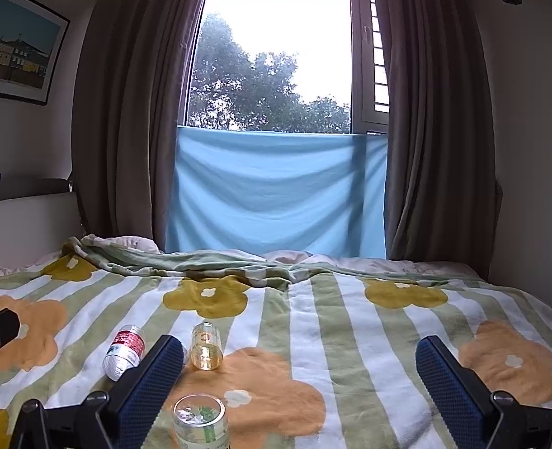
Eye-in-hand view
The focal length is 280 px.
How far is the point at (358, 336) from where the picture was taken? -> 55 centimeters.
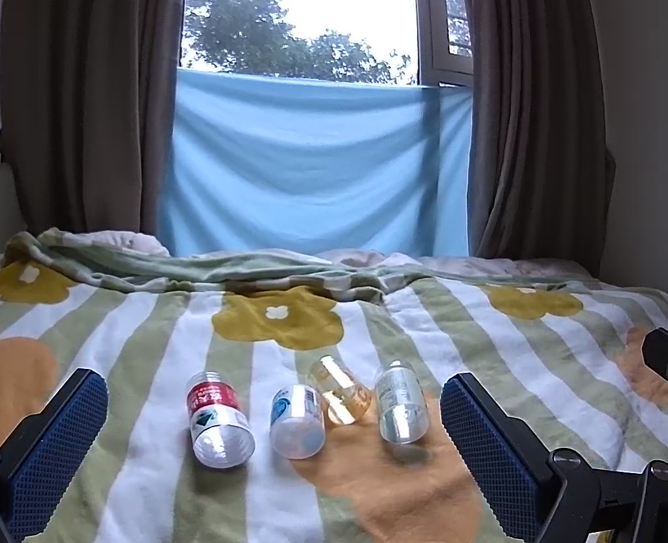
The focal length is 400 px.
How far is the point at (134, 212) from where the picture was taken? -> 105 centimeters.
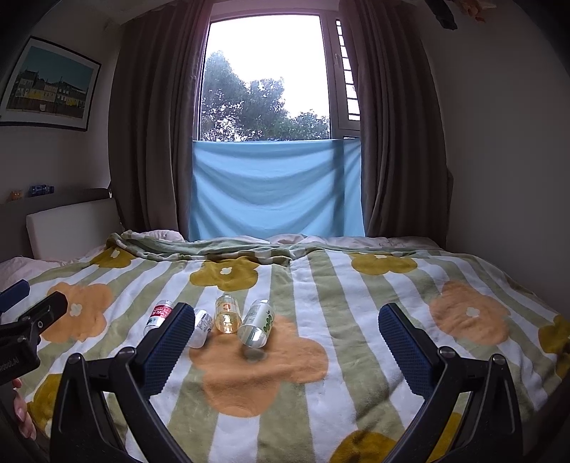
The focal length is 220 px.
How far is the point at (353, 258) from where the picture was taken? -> 75 centimeters.
